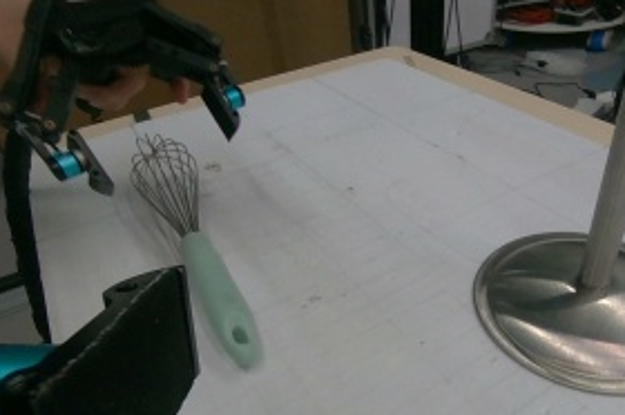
Q: Picture a shutter sliding down over the image from the top. Which gets covered first: the whisk @ (164, 175) or the pale teal handle @ (217, 291)?
Options: the pale teal handle | the whisk
A: the whisk
Q: If I add a logo on one half, which half keeps it off the whisk @ (164, 175), right or left?
Options: left | right
A: right
Q: If one arm comes in from the left edge of the photo and another from the right, which arm is nearer to the whisk @ (164, 175), left or right?
Options: left | right
A: left
Q: Where would you grab the pale teal handle @ (217, 291), its right or left side, to pull it out toward the nearest side edge of the image?
Options: left | right
A: left
